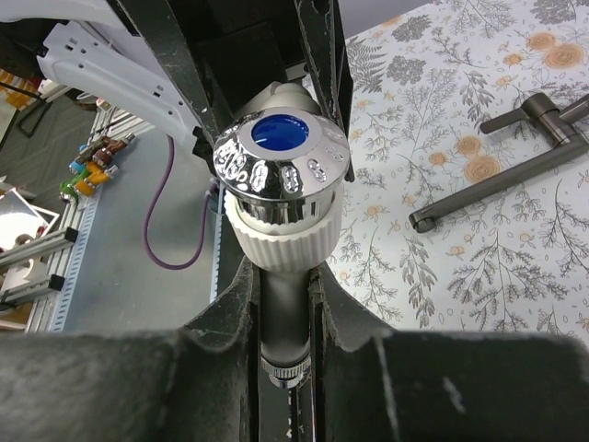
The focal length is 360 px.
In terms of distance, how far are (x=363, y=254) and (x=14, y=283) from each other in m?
0.806

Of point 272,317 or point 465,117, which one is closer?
point 272,317

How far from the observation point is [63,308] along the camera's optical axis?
2.241ft

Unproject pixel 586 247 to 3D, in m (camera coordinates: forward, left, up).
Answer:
(0.346, -0.285, -0.024)

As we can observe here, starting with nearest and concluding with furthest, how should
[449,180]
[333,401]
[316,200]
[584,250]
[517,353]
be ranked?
[517,353] < [333,401] < [316,200] < [584,250] < [449,180]

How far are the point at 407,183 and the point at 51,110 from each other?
428.5 centimetres

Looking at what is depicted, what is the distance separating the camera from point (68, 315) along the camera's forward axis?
66.7 cm

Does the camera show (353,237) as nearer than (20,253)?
Yes

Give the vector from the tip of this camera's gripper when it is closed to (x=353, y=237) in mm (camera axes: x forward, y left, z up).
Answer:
(320, -81, -2)

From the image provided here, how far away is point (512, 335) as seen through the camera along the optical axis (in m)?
0.035

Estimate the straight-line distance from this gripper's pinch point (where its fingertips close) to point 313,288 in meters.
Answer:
0.041

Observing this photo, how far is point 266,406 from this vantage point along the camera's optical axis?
42.1 centimetres

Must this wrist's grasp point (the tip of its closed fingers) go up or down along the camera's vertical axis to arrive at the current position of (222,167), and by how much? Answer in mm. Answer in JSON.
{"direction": "up", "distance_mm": 32}

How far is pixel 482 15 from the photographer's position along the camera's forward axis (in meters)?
0.533

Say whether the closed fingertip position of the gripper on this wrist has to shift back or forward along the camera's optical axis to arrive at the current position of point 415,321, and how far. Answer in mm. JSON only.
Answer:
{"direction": "forward", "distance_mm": 239}

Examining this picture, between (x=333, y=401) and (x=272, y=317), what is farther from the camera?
(x=272, y=317)

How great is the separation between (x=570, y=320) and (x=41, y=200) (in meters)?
3.407

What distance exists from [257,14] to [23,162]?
4.132m

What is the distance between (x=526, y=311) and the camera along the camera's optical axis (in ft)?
1.134

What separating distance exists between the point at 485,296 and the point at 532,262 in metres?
0.057

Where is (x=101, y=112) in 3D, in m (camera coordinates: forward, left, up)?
(0.997, 0.534, 0.305)

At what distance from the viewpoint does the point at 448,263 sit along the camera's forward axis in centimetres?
39.9

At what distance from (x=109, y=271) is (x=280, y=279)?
645mm

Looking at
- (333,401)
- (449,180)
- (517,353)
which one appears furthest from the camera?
(449,180)

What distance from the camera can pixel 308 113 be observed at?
0.103m

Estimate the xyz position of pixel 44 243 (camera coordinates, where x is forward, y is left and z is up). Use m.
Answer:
(0.775, 0.539, -0.046)

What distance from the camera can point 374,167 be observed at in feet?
1.646
